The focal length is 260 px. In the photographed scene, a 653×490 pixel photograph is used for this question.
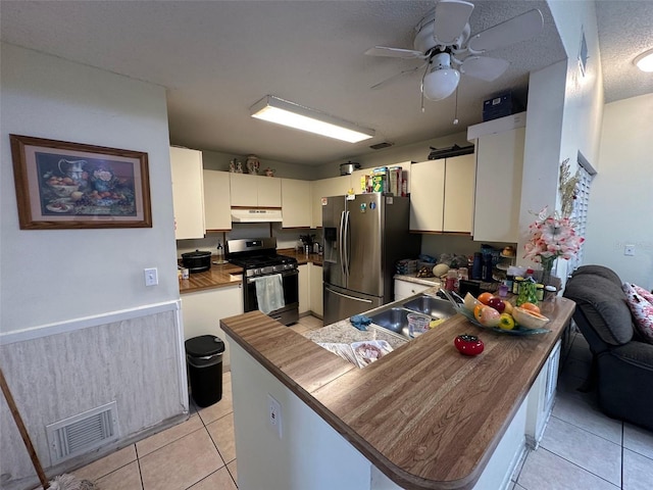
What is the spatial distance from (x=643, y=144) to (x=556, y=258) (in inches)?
106

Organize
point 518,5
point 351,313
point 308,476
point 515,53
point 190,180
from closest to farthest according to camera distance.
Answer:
point 308,476, point 518,5, point 515,53, point 190,180, point 351,313

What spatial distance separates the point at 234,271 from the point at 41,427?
1.73 m

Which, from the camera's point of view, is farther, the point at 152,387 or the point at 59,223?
the point at 152,387

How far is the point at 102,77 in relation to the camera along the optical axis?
5.09 ft

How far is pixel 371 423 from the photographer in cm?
63

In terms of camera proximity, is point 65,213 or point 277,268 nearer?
point 65,213

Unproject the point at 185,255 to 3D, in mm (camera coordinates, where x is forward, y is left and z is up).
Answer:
(2898, 1596, -121)

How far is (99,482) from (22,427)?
54 cm

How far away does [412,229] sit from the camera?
3008mm

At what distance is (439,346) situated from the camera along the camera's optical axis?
1021 mm

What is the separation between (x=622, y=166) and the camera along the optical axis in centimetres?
300

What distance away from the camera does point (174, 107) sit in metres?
2.07

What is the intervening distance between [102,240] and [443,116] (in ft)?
9.30

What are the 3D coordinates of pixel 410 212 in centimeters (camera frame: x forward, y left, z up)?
(301, -99, 38)

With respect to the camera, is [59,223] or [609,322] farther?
[609,322]

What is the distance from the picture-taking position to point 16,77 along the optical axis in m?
1.33

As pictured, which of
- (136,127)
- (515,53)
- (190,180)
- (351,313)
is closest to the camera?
(515,53)

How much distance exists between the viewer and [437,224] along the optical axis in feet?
9.13

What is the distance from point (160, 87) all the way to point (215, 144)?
1.40 meters

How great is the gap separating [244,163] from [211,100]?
175 cm

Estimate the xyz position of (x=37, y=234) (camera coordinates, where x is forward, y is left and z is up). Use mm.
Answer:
(1434, 1616, 60)

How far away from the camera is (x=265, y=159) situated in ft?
12.8
